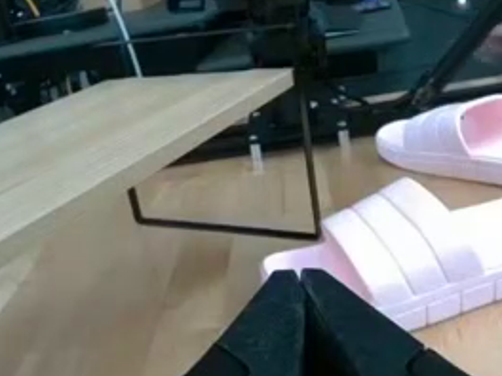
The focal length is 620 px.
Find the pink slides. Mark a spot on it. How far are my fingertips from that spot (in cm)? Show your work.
Where the fingertips would meet: at (300, 297), depth: about 11.0 cm
Pink slides: at (478, 238), depth: about 39.7 cm
Ahead = object depth - fingertip depth = 39.7 - 11.0 = 28.7 cm
Right of the fingertips: about 14.2 cm
Down from the fingertips: about 1.2 cm
Distance = sqrt(ahead^2 + right^2 + down^2) = sqrt(28.7^2 + 14.2^2 + 1.2^2) = 32.0 cm
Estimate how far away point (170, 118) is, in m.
0.39
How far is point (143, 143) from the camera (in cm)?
35.1
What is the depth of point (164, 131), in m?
0.36
